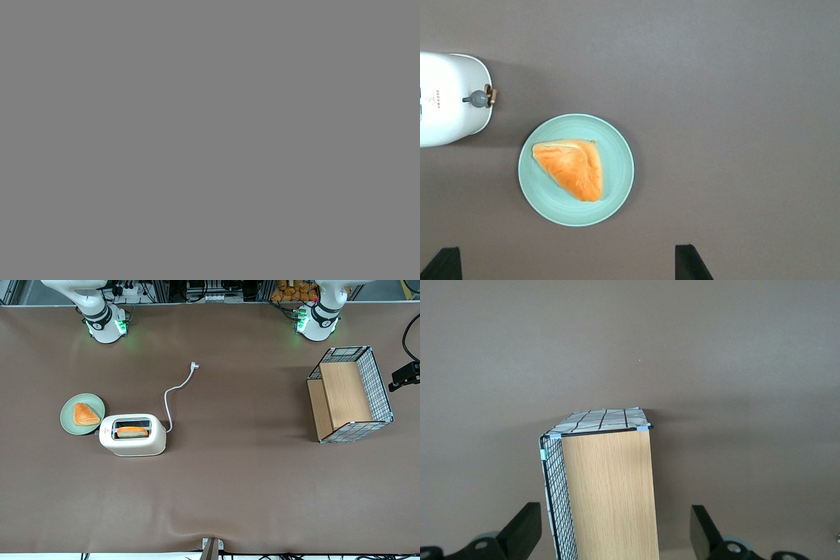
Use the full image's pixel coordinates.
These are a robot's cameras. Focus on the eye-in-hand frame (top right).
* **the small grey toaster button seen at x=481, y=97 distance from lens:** 0.50 meters
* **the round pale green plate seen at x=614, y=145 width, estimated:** 0.20 meters
